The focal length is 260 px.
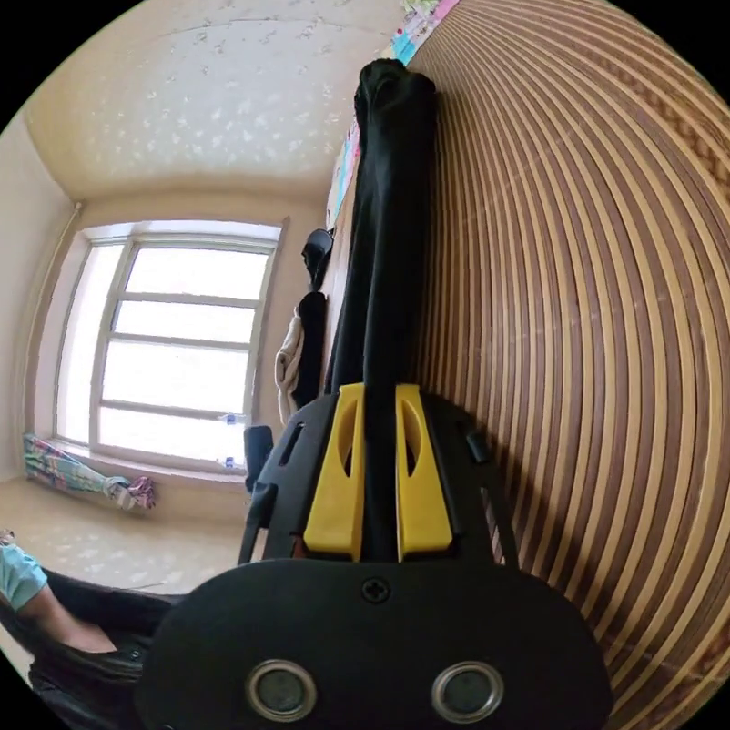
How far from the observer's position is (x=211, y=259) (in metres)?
1.780

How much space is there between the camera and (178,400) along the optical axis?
62.60 inches

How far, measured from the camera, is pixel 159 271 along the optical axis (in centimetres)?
163.8

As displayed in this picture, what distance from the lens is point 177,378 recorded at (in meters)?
1.607

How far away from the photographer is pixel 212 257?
70.19 inches

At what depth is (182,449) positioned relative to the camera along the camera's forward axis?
1.540 metres

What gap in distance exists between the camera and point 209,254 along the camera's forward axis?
1778mm

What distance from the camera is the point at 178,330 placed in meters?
1.649

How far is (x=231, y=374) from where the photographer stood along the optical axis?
1725 mm
